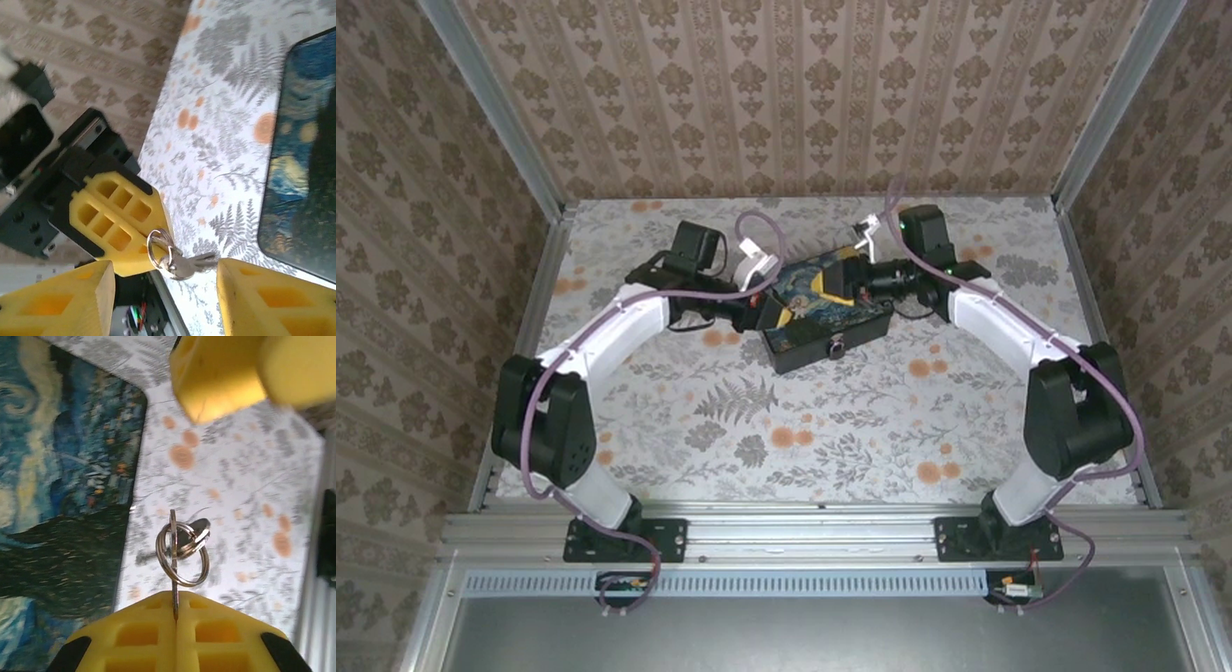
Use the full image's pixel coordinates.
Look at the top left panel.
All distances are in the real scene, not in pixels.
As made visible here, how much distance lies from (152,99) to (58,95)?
23.5 centimetres

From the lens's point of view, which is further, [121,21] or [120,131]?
[120,131]

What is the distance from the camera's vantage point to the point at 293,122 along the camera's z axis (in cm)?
21.7

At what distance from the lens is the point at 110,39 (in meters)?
0.634

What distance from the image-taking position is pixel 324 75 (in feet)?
0.657

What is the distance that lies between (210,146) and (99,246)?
33.2 centimetres

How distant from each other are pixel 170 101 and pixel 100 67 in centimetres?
19.9

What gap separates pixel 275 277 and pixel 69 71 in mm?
661

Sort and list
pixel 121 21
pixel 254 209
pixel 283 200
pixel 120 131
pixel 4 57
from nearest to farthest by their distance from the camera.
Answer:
pixel 4 57 → pixel 283 200 → pixel 254 209 → pixel 121 21 → pixel 120 131

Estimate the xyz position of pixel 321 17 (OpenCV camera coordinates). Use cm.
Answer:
(17.3, -16.9, 30.8)

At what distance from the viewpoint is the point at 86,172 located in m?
0.159

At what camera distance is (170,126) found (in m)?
0.584

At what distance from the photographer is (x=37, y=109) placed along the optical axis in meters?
0.119

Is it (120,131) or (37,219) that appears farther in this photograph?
(120,131)

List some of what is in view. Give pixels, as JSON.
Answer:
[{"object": "key", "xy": [194, 264]}]

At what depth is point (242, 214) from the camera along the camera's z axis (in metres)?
0.363

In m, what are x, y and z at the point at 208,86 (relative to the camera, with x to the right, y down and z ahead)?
(0.071, -0.144, 0.483)

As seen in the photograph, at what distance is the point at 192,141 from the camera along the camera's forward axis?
0.499 meters
